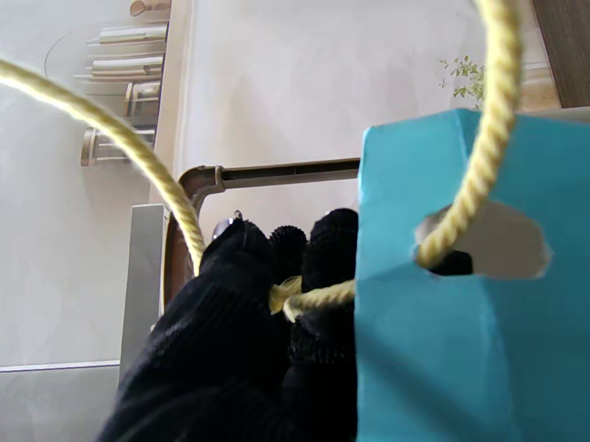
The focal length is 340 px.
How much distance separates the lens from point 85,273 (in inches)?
17.64

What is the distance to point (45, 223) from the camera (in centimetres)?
46.3

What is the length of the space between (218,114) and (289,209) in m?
0.17

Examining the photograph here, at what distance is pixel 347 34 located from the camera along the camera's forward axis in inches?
19.73

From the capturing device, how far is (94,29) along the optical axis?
528 mm

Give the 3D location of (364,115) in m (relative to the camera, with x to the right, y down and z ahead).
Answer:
(0.099, -0.147, 0.472)

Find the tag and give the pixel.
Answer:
(539, 344)

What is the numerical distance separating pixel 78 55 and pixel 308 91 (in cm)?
33.9

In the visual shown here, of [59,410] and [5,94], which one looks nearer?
[59,410]

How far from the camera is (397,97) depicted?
1.561 ft

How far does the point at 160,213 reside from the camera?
1.494ft

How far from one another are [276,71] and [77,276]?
385 mm

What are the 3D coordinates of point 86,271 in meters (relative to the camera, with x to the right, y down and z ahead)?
(-0.268, 0.066, 0.448)

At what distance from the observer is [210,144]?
18.83 inches

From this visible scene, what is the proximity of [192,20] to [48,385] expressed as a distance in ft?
1.71

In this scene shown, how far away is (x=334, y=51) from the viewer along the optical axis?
1.632 feet
